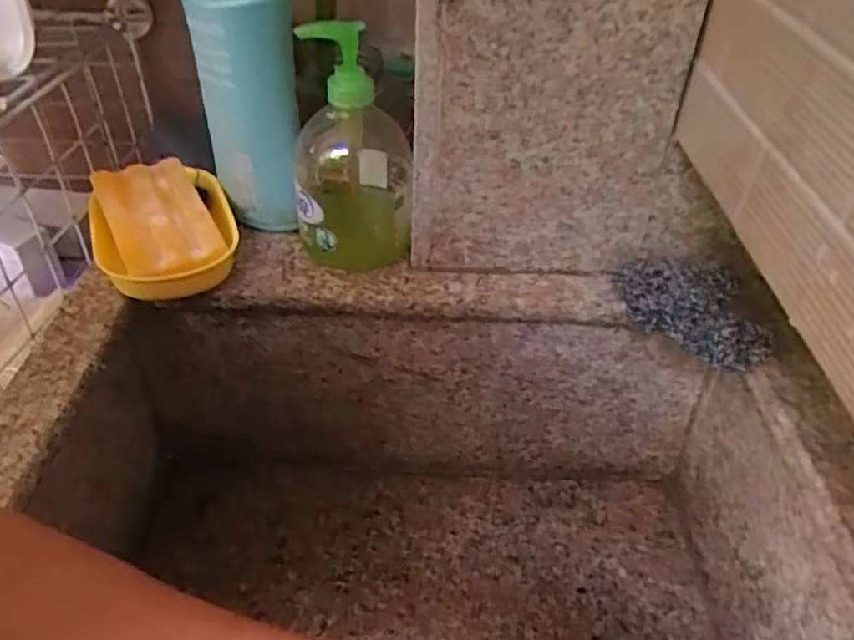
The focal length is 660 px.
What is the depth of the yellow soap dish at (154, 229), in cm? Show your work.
Edges: (89, 229), (238, 229)
Real size ≈ 10.8 cm
Size in the image = 238 - 89 = 149 px
Depth = focal length × real size / size in the image = 660 × 10.8 / 149 = 47.8 cm
